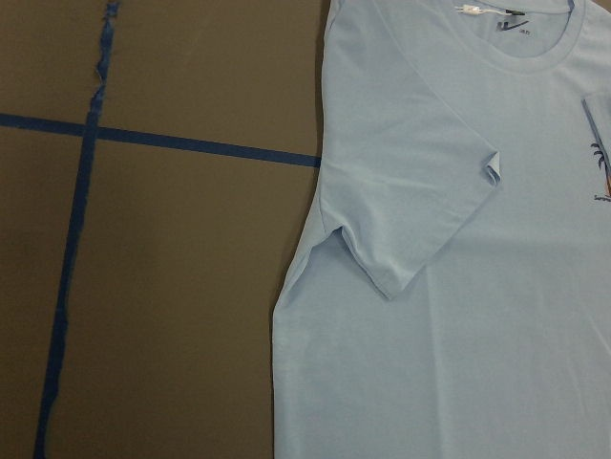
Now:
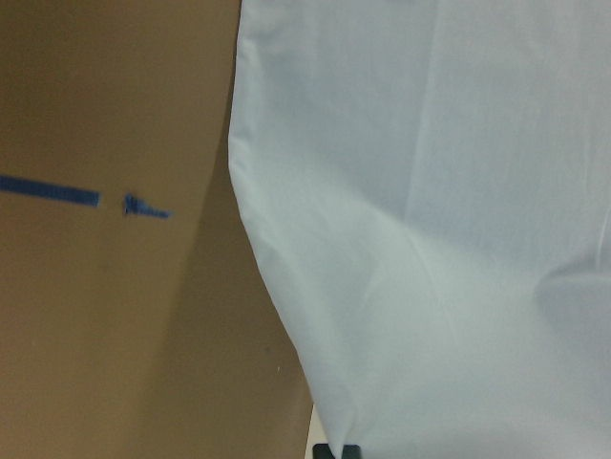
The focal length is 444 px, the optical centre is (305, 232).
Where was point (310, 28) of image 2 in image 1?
out of view
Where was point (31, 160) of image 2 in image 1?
out of view
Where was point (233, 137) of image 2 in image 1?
out of view
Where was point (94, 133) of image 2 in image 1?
out of view
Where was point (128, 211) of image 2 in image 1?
out of view
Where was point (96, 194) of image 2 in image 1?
out of view
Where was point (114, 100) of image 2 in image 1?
out of view
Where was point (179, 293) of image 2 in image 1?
out of view
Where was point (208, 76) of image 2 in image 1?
out of view
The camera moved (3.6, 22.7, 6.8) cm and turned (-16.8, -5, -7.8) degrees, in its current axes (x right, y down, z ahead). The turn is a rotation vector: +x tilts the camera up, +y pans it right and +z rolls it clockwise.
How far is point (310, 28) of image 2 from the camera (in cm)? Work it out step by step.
In image 1: out of view, so can't triangulate
Depth ≈ 30.9 cm
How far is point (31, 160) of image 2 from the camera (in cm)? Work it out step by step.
In image 1: out of view, so can't triangulate
Depth ≈ 29.1 cm
